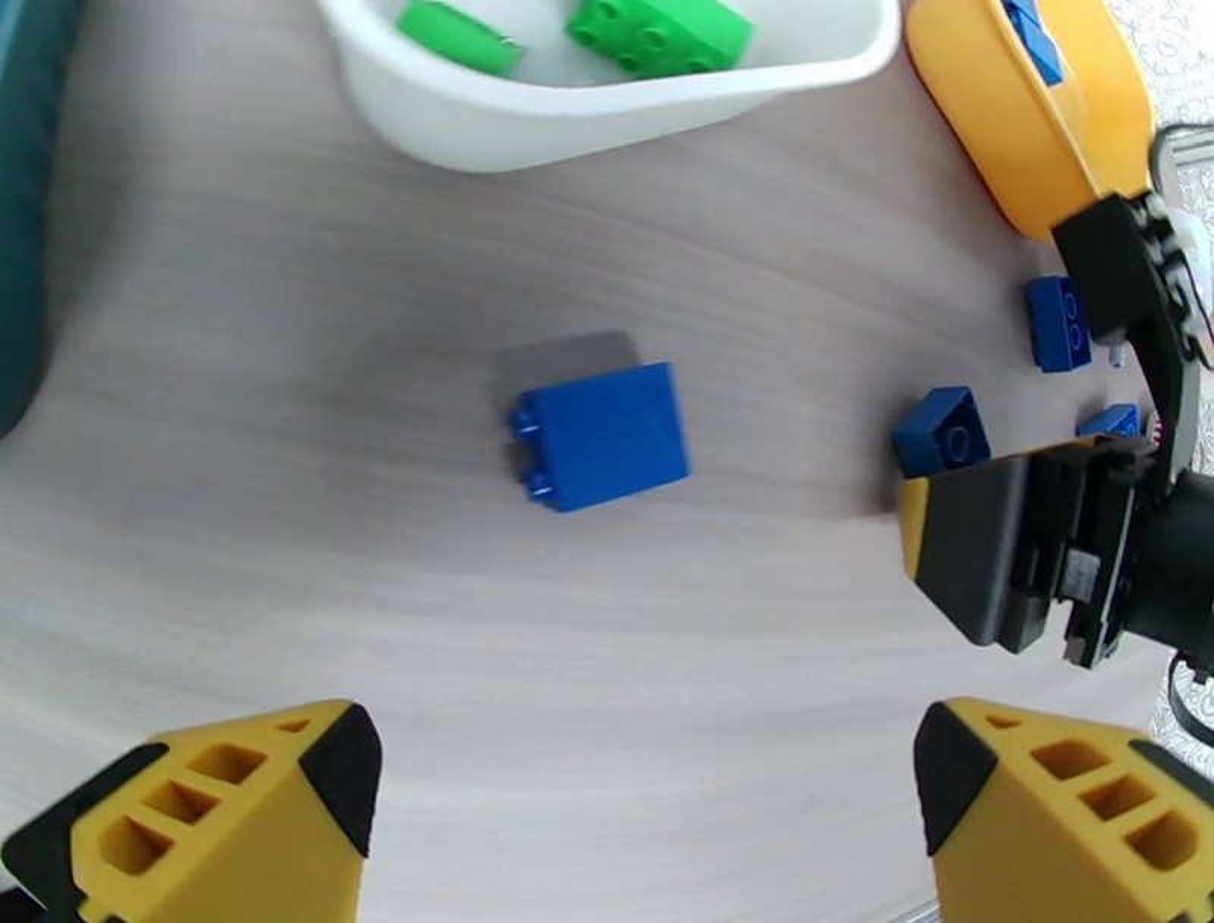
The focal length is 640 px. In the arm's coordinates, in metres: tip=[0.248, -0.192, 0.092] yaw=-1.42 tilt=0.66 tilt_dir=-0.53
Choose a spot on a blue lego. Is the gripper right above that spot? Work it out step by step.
Blue lego: at (598, 437)
Where the gripper would land: (494, 631)
Offset right in the picture: about 0.023 m
Offset up in the picture: about 0.052 m
Picture right, in the arm's axes = (cos(yaw), sin(yaw)) = (cos(-1.42), sin(-1.42)) = (0.150, -0.989)
Picture up, in the arm's axes = (-sin(yaw), cos(yaw)) = (0.989, 0.150)
Move = offset right * picture right + offset up * picture up = 0.023 * (0.150, -0.989) + 0.052 * (0.989, 0.150) = (0.055, -0.015) m
New position = tip + move = (0.248, -0.192) + (0.055, -0.015) = (0.303, -0.207) m
Length of the move = sqrt(0.055^2 + (-0.015)^2) = 0.057 m
Lined up (within 0.02 m)? 0.057 >= 0.02, so no
